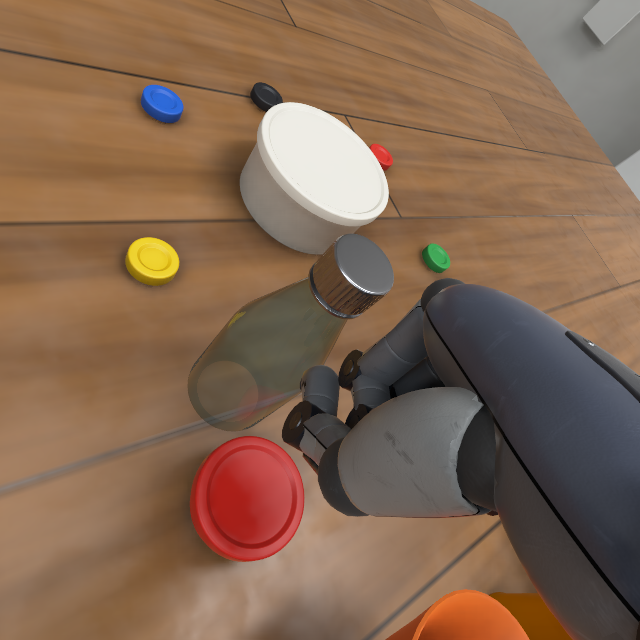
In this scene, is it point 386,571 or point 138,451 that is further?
point 386,571

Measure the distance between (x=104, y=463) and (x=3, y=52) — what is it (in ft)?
0.921

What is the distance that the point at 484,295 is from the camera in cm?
12.1

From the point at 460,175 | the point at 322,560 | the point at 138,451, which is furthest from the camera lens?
the point at 460,175

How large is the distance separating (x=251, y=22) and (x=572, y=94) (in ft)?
6.703

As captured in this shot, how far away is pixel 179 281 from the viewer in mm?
286

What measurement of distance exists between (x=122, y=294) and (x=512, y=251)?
0.472 m

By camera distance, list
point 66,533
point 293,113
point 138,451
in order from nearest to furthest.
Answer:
point 66,533 → point 138,451 → point 293,113

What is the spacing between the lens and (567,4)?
6.398ft

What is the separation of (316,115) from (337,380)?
26.8 centimetres

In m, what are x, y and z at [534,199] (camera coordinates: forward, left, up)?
(0.685, -0.330, 0.185)

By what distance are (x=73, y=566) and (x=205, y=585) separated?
0.060m

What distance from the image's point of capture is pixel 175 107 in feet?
1.125

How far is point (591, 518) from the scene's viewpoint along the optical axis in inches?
2.63

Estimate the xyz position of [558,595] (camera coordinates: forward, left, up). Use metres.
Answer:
(0.070, -0.037, -0.043)

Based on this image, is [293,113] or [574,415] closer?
[574,415]

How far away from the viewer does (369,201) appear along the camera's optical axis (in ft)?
1.135

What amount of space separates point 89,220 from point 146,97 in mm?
121

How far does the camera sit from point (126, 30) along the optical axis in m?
0.371

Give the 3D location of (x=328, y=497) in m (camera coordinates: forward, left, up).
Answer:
(0.125, -0.002, -0.050)

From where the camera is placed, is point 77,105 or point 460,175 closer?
point 77,105

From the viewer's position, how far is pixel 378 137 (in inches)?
20.26

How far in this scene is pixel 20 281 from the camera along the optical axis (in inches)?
9.24
